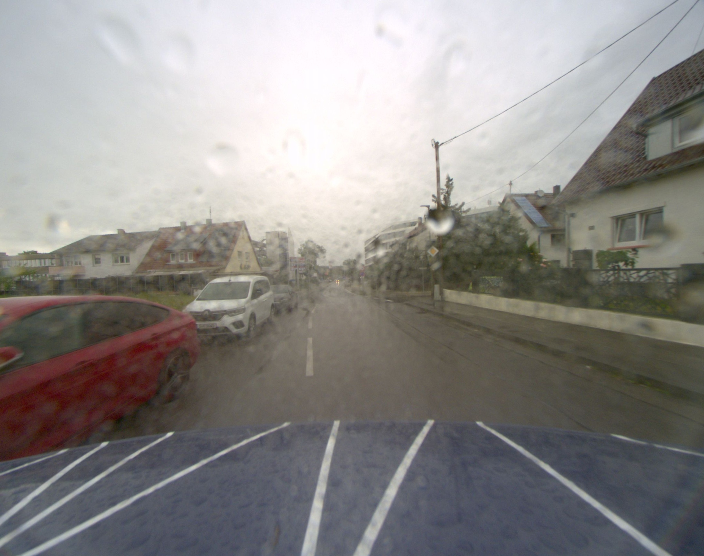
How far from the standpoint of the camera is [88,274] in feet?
108

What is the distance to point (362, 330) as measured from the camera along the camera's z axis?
9.13 m

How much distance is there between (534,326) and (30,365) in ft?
36.3

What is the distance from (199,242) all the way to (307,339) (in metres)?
30.0

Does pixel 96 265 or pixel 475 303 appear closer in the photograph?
pixel 475 303

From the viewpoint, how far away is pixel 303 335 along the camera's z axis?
829 centimetres

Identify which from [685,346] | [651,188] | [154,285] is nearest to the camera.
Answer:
[685,346]

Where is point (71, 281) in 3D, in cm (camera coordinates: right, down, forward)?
(-3096, 42, 2901)

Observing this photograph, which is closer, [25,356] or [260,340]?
[25,356]

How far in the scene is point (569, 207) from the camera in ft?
42.2

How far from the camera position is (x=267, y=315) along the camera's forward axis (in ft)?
31.2

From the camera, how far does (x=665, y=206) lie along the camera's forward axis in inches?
369

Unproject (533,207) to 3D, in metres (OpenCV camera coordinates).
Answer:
(20.62, -8.06, 33.03)

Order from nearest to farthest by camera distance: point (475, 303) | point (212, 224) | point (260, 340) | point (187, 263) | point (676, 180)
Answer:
point (260, 340)
point (676, 180)
point (475, 303)
point (187, 263)
point (212, 224)

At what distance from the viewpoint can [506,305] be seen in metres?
10.9

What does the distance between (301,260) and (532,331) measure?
55800 mm

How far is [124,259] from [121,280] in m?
5.52

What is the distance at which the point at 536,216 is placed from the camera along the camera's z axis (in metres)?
31.9

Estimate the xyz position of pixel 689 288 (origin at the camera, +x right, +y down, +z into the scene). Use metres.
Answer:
(6.17, 0.21, 5.43)

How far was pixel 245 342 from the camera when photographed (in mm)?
7494

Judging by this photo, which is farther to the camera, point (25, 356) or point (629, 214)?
point (629, 214)

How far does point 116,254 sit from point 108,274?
2.62 meters

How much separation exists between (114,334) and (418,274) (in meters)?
25.7
